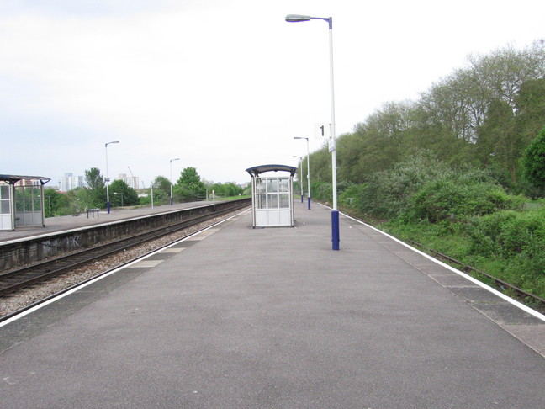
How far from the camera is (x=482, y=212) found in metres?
15.6

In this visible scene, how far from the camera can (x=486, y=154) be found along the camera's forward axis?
33562 millimetres

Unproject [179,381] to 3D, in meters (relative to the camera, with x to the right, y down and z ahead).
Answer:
(-0.85, 1.63, 4.14)

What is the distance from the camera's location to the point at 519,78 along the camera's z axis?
102 ft

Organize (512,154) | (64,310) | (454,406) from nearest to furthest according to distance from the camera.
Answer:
1. (454,406)
2. (64,310)
3. (512,154)

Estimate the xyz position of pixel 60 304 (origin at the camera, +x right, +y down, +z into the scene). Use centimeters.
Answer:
(-339, 160, 723)

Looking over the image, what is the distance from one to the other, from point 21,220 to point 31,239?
13.0 m

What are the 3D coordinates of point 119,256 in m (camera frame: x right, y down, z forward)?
(-5.19, 1.75, 15.22)

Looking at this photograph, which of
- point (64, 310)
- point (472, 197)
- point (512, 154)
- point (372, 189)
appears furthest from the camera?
point (512, 154)

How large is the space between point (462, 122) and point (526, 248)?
2857 cm

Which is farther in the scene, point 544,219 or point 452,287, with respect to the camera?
point 544,219

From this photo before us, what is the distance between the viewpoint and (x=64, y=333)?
5648mm

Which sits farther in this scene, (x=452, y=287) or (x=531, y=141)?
(x=531, y=141)

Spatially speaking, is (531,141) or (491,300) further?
(531,141)

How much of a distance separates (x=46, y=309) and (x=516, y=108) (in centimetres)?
3391

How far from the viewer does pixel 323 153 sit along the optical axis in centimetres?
7531

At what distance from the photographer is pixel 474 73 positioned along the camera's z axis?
3234cm

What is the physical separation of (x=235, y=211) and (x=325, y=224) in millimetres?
22689

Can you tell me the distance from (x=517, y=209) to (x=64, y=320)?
45.2 ft

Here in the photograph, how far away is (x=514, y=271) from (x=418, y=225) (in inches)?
386

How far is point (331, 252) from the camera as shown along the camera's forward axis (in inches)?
502

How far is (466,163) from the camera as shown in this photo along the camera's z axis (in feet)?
102

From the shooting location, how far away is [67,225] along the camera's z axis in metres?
25.4
